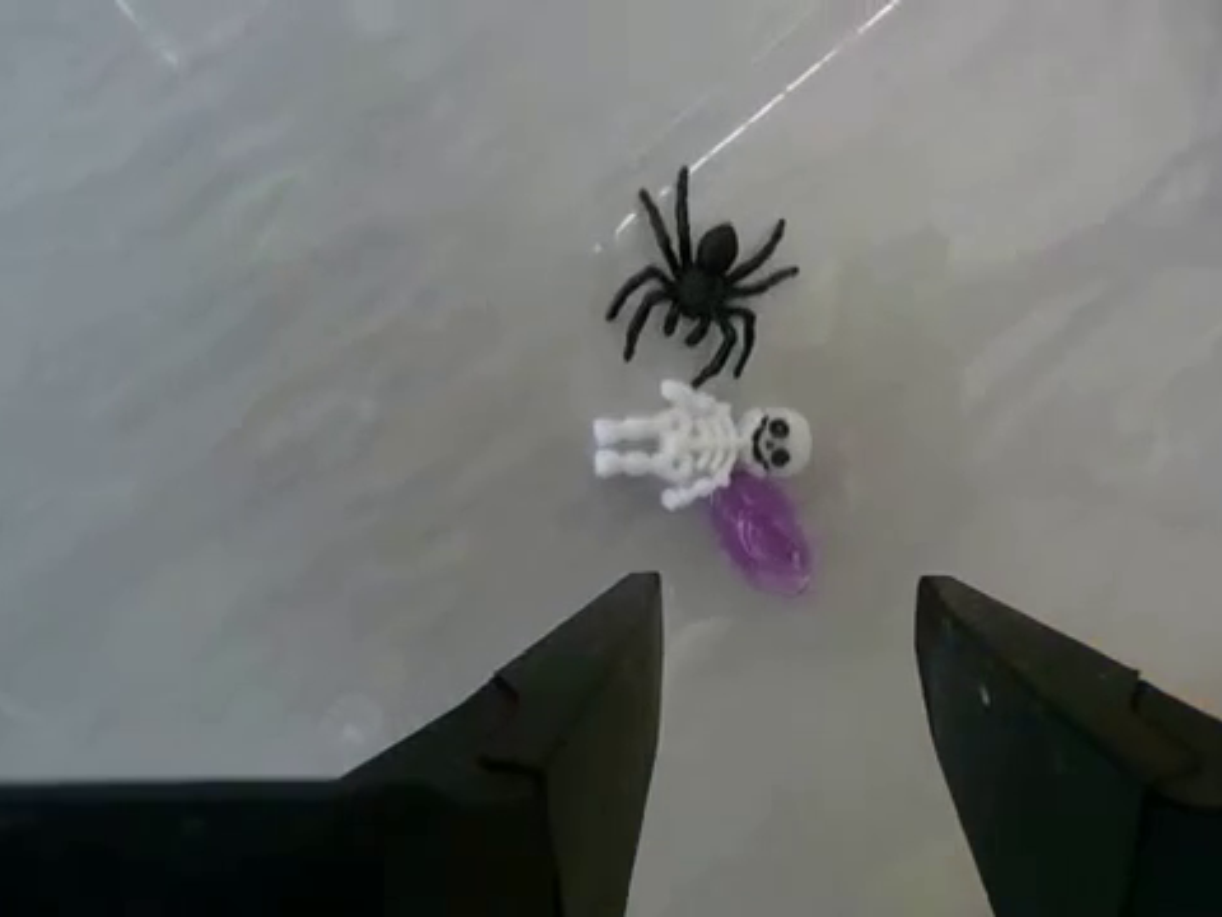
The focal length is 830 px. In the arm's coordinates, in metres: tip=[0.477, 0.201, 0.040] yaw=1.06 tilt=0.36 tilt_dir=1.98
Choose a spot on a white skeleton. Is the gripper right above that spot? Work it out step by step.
White skeleton: at (706, 444)
Spot straight below the gripper: (731, 564)
Error right in the image ≈ -0.007 m
Error up in the image ≈ 0.021 m
Image right, in the arm's axes = (cos(yaw), sin(yaw)) = (cos(1.06), sin(1.06)) = (0.489, 0.872)
Image up, in the arm's axes = (-sin(yaw), cos(yaw)) = (-0.872, 0.489)
Move = error right × image right + error up × image up = -0.007 × (0.489, 0.872) + 0.021 × (-0.872, 0.489) = (-0.022, 0.004) m
New position = tip + move = (0.477, 0.201) + (-0.022, 0.004) = (0.455, 0.205) m
Distance to move = √((-0.022)² + 0.004²) = 0.022 m
Lined up (within 0.02 m)? 0.022 ≥ 0.02, so no
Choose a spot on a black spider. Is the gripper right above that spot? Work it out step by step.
Black spider: at (701, 289)
Spot straight below the gripper: (731, 564)
Error right in the image ≈ -0.007 m
Error up in the image ≈ 0.047 m
Image right, in the arm's axes = (cos(yaw), sin(yaw)) = (cos(1.06), sin(1.06)) = (0.489, 0.872)
Image up, in the arm's axes = (-sin(yaw), cos(yaw)) = (-0.872, 0.489)
Move = error right × image right + error up × image up = -0.007 × (0.489, 0.872) + 0.047 × (-0.872, 0.489) = (-0.044, 0.017) m
New position = tip + move = (0.477, 0.201) + (-0.044, 0.017) = (0.433, 0.218) m
Distance to move = √((-0.044)² + 0.017²) = 0.047 m
Lined up (within 0.02 m)? 0.047 ≥ 0.02, so no
